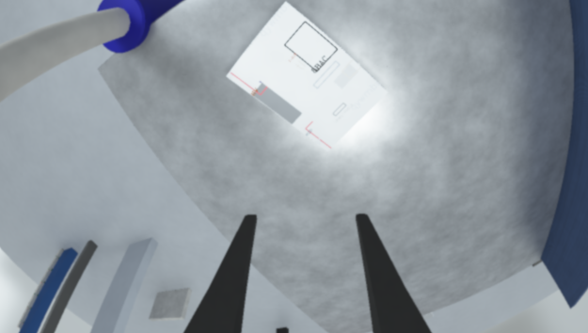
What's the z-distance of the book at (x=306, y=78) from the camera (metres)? 0.354 m
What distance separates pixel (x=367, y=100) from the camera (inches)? 14.6 in
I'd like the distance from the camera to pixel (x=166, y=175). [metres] 1.363 m
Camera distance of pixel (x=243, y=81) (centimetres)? 35.7 cm
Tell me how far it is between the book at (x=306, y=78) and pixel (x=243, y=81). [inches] 3.3 in
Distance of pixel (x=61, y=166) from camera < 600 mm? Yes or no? No
